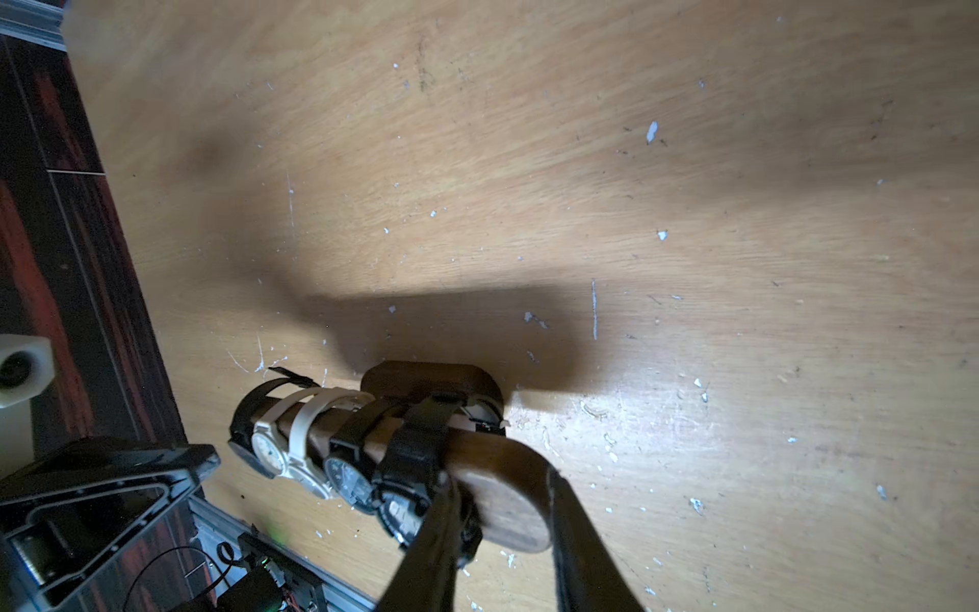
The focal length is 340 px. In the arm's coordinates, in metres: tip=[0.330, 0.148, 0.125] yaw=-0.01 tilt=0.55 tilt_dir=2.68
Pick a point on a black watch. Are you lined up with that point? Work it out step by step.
Black watch: pixel (348, 466)
Going straight down, the gripper lands at: (598, 356)
Error right in the image ≈ -0.098 m
Error up in the image ≈ -0.043 m
Image right, in the arm's axes = (cos(yaw), sin(yaw)) = (cos(-0.01), sin(-0.01)) = (1.000, -0.010)
Image up, in the arm's axes = (-sin(yaw), cos(yaw)) = (0.010, 1.000)
Move = error right × image right + error up × image up = -0.098 × (1.000, -0.010) + (-0.043) × (0.010, 1.000) = (-0.098, -0.042) m
New position = tip + move = (0.330, 0.148) + (-0.098, -0.042) = (0.232, 0.106) m
Length of the move = √((-0.098)² + (-0.042)²) = 0.107 m
Lined up (within 0.02 m)? 0.107 ≥ 0.02, so no
